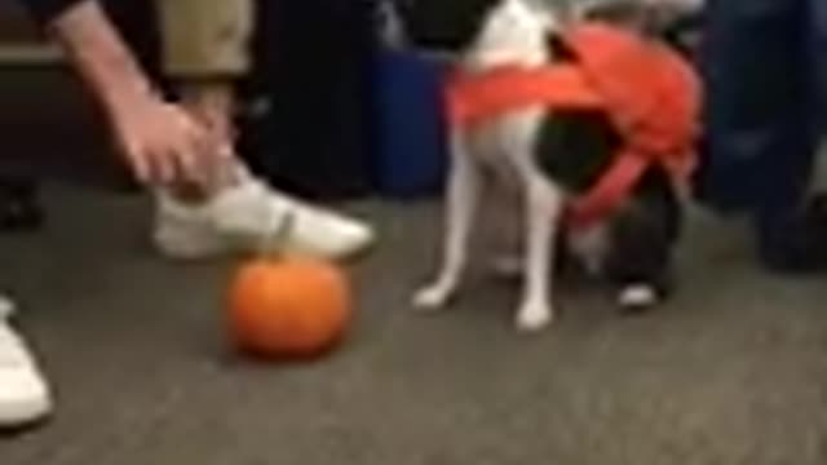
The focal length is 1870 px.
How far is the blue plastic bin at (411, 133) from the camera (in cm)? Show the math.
Endpoints: (411, 52), (411, 197)
Real size ~ 18.1 cm
Apparent size = 197 - 52 = 145 px
Depth = focal length * real size / apparent size = 1870 * 18.1 / 145 = 233.4 cm
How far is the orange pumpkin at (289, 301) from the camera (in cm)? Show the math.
Endpoints: (227, 305), (352, 305)
Real size ~ 11.7 cm
Apparent size = 352 - 227 = 125 px
Depth = focal length * real size / apparent size = 1870 * 11.7 / 125 = 175.0 cm
